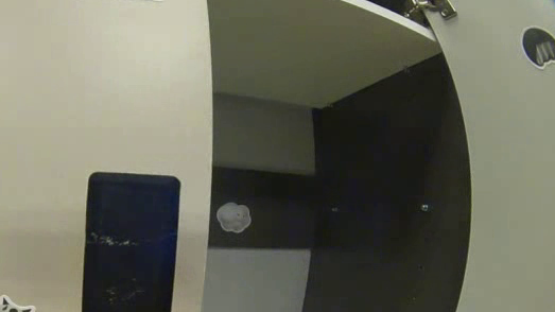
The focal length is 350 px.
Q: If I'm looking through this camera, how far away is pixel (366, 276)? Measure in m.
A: Relative to the camera, pixel (366, 276) sits at a depth of 0.376 meters.
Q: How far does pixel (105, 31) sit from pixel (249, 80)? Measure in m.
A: The distance from pixel (249, 80) to pixel (105, 31) is 0.303 meters.
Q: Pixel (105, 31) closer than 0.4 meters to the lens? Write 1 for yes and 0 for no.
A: 1
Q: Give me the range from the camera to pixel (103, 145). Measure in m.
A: The photo places pixel (103, 145) at a depth of 0.132 meters.
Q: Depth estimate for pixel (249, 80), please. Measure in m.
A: From the viewpoint of this photo, pixel (249, 80) is 0.443 meters away.
